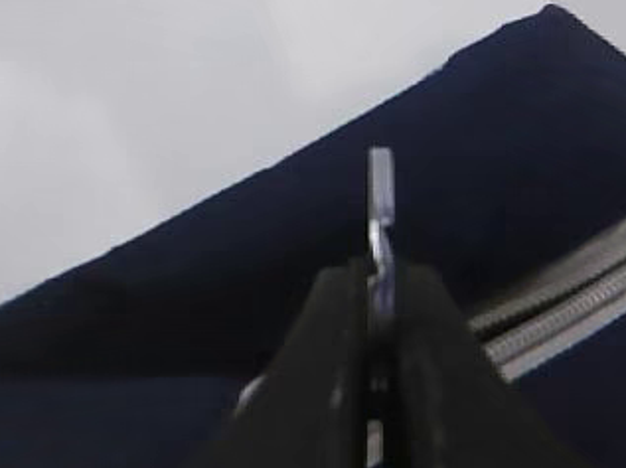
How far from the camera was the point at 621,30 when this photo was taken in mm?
540

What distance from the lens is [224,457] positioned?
0.262 feet

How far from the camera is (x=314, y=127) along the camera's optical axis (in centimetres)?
50.0

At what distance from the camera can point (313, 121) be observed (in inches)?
19.80

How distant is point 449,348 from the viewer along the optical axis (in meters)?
0.10

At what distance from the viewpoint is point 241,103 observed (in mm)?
511

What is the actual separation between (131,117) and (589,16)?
0.27 m

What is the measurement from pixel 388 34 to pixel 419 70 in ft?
0.11

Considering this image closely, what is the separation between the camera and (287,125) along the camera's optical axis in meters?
0.50

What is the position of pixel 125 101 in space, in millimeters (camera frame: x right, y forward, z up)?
(-98, 513, 70)

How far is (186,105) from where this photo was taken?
51.1 centimetres

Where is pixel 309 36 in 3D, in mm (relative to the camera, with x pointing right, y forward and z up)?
(-3, 545, 112)

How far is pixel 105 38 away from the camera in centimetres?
54.5

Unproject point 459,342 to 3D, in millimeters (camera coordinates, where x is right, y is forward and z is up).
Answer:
(14, 96, -11)

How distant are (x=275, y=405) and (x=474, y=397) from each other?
0.057 ft
